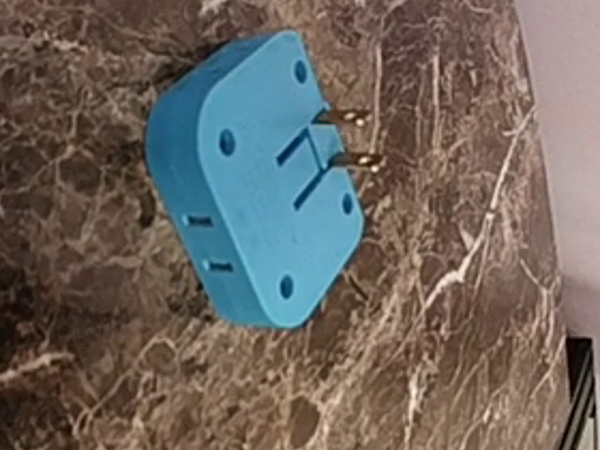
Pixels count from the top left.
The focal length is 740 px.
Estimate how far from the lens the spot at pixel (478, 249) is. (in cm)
Roughly 33.7 cm from the viewpoint.
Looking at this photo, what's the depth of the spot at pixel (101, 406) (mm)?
Its depth is about 148 mm.
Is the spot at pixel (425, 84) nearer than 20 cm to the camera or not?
nope
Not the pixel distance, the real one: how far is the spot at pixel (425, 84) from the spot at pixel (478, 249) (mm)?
~89 mm
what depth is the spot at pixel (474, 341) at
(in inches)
Somewhere near 13.2 in.
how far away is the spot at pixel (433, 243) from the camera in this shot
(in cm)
The camera is 29.2 cm from the spot at pixel (433, 243).
